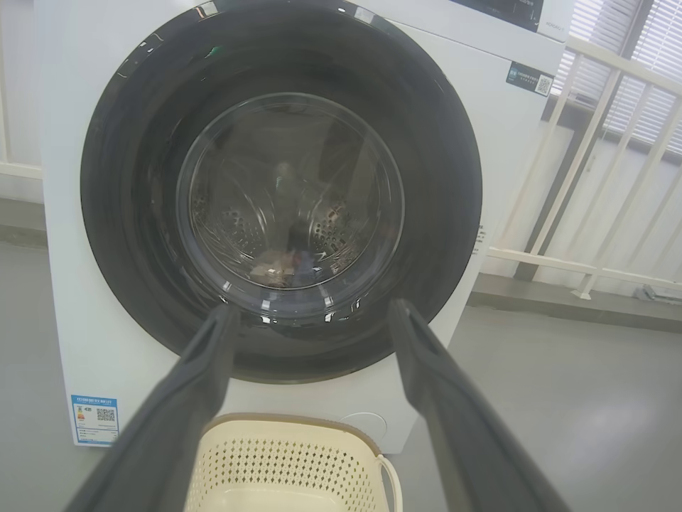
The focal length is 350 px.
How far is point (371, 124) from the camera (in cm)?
41.6
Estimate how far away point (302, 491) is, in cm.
61.1
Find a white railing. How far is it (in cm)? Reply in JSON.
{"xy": [597, 267], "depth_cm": 175.7}
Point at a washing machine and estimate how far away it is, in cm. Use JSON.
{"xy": [287, 137], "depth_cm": 42.5}
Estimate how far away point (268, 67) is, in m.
0.369
